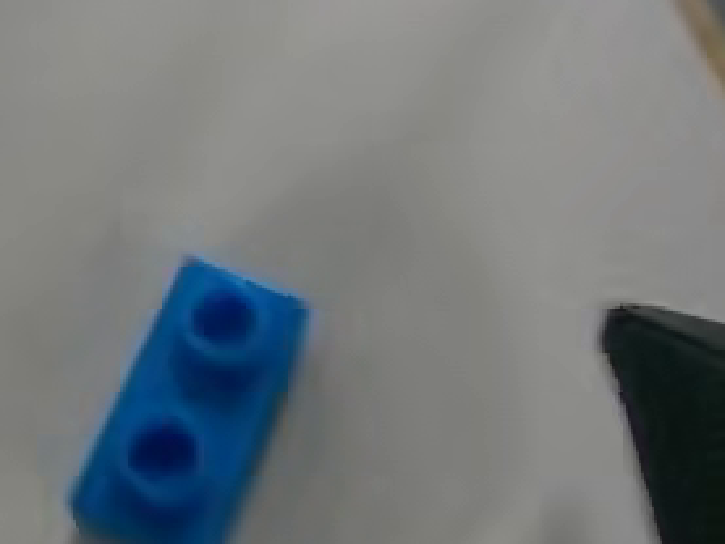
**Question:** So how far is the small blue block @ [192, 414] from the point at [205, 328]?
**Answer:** 10 millimetres

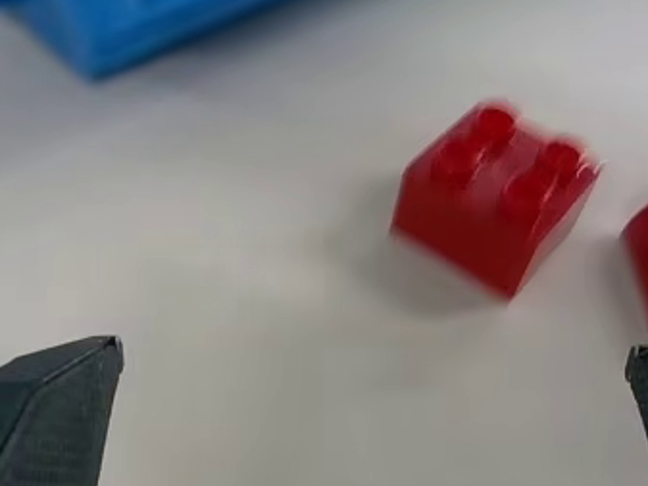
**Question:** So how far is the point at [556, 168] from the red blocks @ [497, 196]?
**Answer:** 15 millimetres

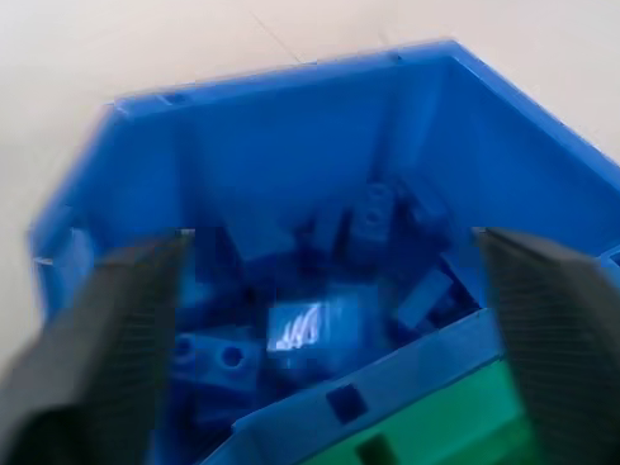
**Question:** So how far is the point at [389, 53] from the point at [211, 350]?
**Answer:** 135 millimetres

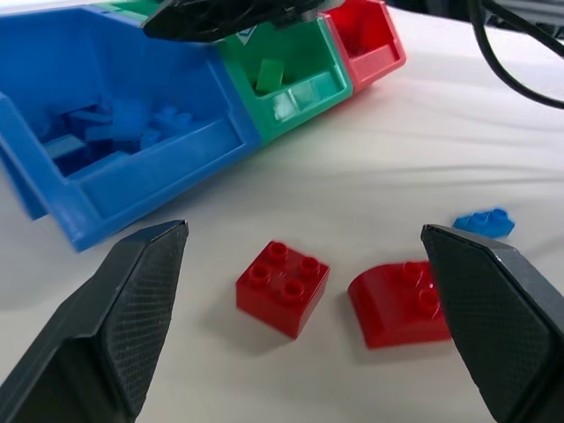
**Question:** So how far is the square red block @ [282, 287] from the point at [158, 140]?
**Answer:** 135 millimetres

